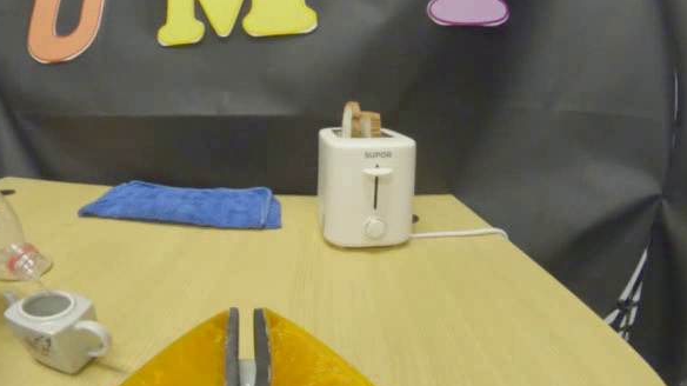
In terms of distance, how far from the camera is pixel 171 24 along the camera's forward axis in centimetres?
67.1

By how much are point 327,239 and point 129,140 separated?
0.534 metres

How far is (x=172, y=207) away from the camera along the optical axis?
593 mm

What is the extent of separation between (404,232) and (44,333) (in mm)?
443

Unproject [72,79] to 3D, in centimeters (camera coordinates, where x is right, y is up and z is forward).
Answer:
(-65.6, 30.8, 69.9)

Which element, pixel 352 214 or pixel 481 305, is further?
pixel 352 214

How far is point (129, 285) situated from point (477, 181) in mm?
623

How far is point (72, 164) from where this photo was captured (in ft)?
2.491

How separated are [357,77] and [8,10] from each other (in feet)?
3.529

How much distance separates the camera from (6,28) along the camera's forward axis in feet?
2.146

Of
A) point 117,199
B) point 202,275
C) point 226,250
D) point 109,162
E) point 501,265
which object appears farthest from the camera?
point 109,162

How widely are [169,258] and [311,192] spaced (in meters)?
0.359

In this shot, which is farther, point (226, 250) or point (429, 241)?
point (429, 241)

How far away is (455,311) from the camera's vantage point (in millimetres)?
362

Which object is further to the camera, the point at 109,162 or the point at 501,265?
the point at 109,162

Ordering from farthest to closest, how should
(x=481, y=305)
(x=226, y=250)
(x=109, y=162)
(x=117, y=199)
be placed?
(x=109, y=162) > (x=117, y=199) > (x=226, y=250) > (x=481, y=305)

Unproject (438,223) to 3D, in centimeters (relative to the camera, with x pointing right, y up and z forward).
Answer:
(16.0, -5.9, 61.3)

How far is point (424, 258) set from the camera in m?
0.494

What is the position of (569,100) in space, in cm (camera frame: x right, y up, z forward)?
(44.2, 17.2, 59.5)

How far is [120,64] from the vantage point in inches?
27.20

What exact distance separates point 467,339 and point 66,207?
0.724 m

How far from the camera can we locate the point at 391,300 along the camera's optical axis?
1.271 feet

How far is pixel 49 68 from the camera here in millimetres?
694
